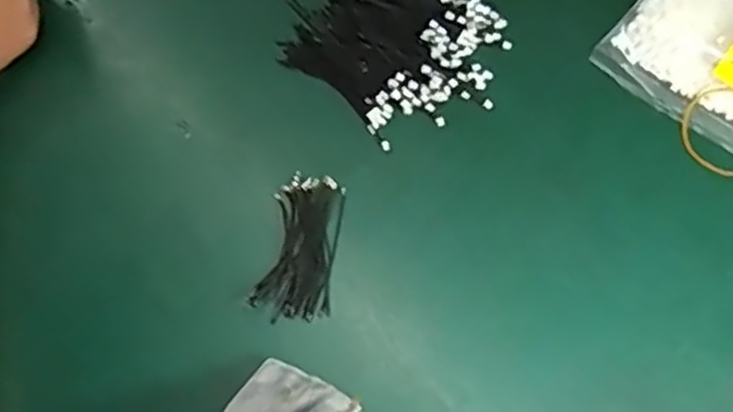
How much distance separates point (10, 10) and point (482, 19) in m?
0.255

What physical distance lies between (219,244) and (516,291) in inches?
6.15

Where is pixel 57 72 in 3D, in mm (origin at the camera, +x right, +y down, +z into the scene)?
(-179, -78, 447)

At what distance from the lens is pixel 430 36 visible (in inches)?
16.07

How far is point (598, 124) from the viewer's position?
1.272 ft

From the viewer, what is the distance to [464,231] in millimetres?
379

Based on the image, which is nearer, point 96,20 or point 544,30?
point 544,30

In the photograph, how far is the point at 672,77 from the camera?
0.384 metres

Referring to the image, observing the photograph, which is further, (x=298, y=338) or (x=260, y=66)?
(x=260, y=66)

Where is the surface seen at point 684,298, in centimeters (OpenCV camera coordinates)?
(16.3, 4.7, 35.3)

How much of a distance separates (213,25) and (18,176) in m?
0.137

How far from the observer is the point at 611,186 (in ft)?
1.240

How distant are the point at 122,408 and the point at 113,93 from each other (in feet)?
0.599

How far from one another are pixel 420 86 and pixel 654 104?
12.9cm

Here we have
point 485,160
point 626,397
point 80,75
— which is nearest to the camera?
point 626,397

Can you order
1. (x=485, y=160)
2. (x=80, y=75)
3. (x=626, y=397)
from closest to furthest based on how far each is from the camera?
(x=626, y=397)
(x=485, y=160)
(x=80, y=75)

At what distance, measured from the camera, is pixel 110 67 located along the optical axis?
1.452 ft

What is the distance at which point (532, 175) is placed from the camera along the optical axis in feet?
1.261

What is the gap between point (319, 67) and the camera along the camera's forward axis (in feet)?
1.363

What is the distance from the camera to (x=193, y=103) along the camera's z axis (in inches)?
16.82

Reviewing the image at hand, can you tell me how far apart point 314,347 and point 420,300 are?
5.8cm

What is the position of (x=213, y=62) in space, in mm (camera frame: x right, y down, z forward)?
(-87, -83, 434)

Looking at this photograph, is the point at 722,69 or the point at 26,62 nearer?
the point at 722,69
